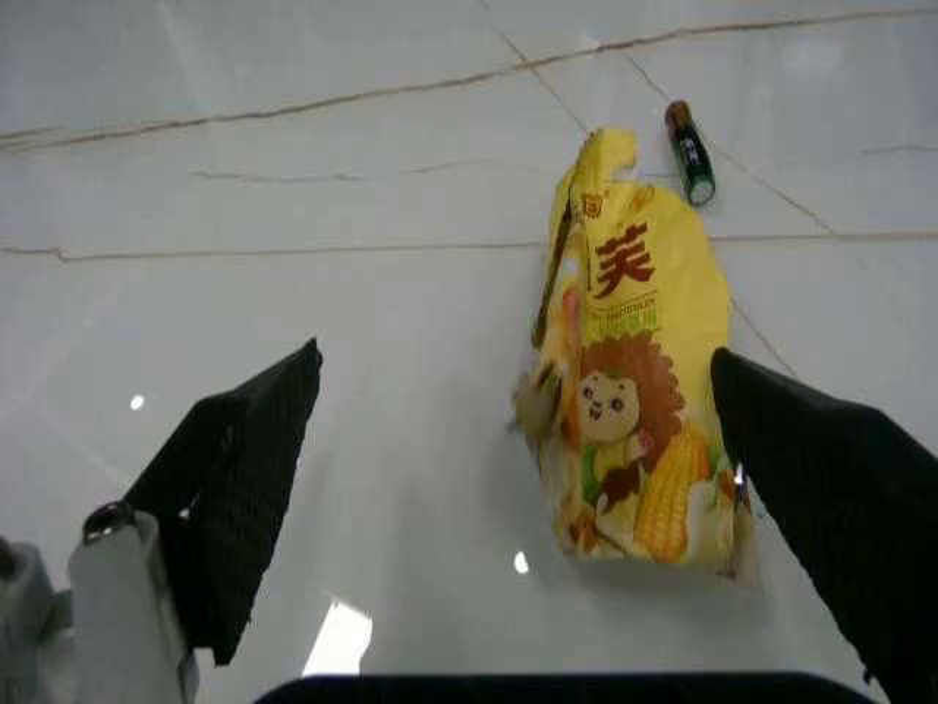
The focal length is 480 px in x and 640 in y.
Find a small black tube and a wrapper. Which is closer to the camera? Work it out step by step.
Small black tube: at (689, 150), depth ≈ 18.7 cm
Wrapper: at (638, 404), depth ≈ 11.8 cm
Comparison: 11.8 < 18.7
Closer: wrapper
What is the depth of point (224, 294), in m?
0.21
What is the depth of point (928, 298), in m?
0.15
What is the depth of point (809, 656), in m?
0.11
